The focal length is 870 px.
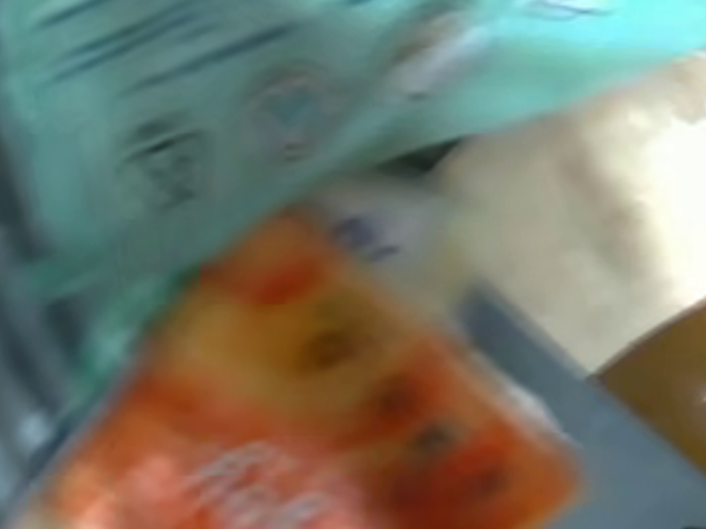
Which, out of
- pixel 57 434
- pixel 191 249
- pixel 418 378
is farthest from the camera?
pixel 57 434

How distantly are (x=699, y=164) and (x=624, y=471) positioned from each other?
5.7 cm

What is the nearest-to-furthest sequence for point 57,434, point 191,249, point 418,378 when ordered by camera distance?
point 418,378
point 191,249
point 57,434

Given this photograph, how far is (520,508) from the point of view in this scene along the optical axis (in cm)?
11.9

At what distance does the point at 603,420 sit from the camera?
0.529ft

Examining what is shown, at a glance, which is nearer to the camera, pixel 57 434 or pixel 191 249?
pixel 191 249

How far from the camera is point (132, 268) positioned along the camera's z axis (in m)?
0.153

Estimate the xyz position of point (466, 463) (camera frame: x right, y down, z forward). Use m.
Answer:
(0.014, 0.026, 0.117)

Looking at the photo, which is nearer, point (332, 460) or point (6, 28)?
point (332, 460)

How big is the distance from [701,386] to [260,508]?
79 mm

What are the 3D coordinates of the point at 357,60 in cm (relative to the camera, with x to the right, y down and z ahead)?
(0.0, -2.8, 12.2)

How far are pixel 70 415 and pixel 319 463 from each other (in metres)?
0.069

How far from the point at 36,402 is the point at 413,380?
3.37 inches

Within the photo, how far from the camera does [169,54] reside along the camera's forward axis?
0.124m

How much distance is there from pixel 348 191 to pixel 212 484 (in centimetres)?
4.7

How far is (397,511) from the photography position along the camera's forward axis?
11.9 centimetres

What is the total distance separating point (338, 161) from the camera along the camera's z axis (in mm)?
129

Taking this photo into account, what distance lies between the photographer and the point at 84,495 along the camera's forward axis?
122 mm

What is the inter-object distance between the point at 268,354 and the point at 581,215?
6.0 cm

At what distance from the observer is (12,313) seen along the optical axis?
159 millimetres

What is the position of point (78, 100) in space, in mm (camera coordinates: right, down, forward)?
(-43, -26, 130)

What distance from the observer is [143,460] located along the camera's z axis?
12.0 cm
